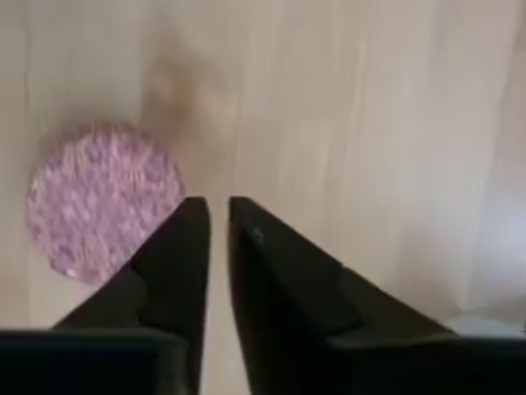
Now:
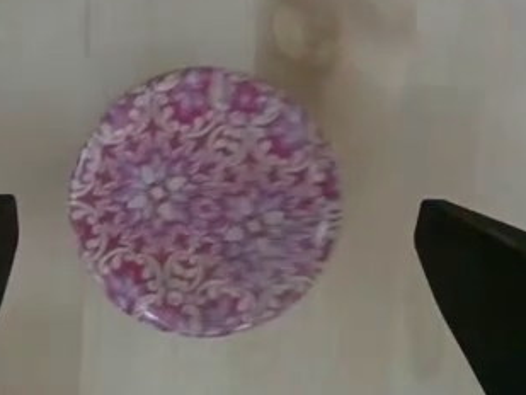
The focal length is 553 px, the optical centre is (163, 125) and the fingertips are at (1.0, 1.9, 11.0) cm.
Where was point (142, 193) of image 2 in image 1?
[70, 205]
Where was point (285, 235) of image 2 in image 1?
[154, 227]
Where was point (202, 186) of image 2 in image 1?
[106, 200]
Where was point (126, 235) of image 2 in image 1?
[61, 231]
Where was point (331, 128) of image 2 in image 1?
[189, 146]
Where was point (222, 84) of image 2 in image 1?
[117, 142]
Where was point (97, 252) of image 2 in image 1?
[44, 241]
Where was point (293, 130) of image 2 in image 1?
[159, 166]
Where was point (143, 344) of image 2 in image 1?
[69, 289]
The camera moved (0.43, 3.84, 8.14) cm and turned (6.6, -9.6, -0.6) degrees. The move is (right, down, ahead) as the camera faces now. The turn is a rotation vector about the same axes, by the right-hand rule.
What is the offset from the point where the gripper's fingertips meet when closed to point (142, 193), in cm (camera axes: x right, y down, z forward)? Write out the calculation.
Same point in image 1: (70, 205)
Lens distortion: small
With the camera's turn undone = (70, 205) rotated by (-6.6, 9.6, 0.6) degrees = (161, 269)
Disparity in y = 269 - 193 = 76 px
Pixels from centre = 269 - 125 = 144 px
Depth = (focal length × move down - pixels from centre × move ahead) / disparity = (553 × 3.84 - 144 × 8.14) / 76 = (2123.52 - 1172.16) / 76 = 951.36 / 76 = 12.5 cm
Right of the camera = (x - centre x) × depth / focal length = (142 - 163) × 12.5 / 553 = -0.5 cm
Down from the camera = (y - centre y) × depth / focal length = (193 - 125) × 12.5 / 553 = 1.5 cm
Offset = (right, down, depth) - fingertips = (-0.5, 1.5, 12.5) - (1.0, 1.9, 11.0) = (-1.5, -0.4, 1.5) cm
Would the fingertips close on that exact spot? no
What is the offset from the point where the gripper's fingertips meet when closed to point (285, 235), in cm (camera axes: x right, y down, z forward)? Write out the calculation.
Same point in image 1: (154, 227)
Lens distortion: small
With the camera's turn undone = (154, 227) rotated by (-6.6, 9.6, 0.6) degrees = (247, 297)
Disparity in y = 297 - 235 = 62 px
Pixels from centre = 297 - 125 = 172 px
Depth = (focal length × move down - pixels from centre × move ahead) / disparity = (553 × 3.84 - 172 × 8.14) / 62 = (2123.52 - 1400.08) / 62 = 723.44 / 62 = 11.7 cm
Right of the camera = (x - centre x) × depth / focal length = (285 - 163) × 11.7 / 553 = 2.6 cm
Down from the camera = (y - centre y) × depth / focal length = (235 - 125) × 11.7 / 553 = 2.3 cm
Offset = (right, down, depth) - fingertips = (2.6, 2.3, 11.7) - (1.0, 1.9, 11.0) = (1.6, 0.4, 0.7) cm
Would the fingertips close on that exact spot? yes
